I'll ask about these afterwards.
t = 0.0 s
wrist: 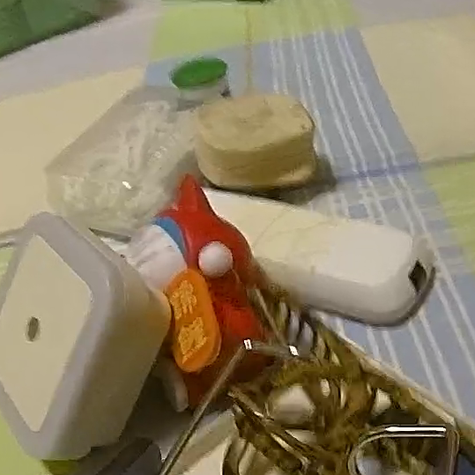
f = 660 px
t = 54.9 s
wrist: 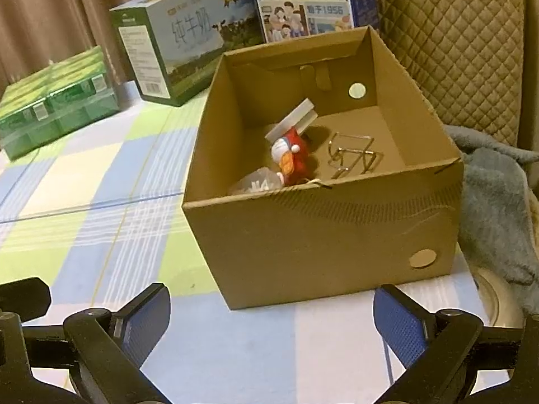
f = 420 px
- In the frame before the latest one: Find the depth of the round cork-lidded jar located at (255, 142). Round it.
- From where the picture was taken, the round cork-lidded jar located at (255, 142) is about 27 centimetres away.
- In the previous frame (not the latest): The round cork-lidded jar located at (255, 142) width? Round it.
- In reality, the round cork-lidded jar located at (255, 142) is 5 centimetres wide.
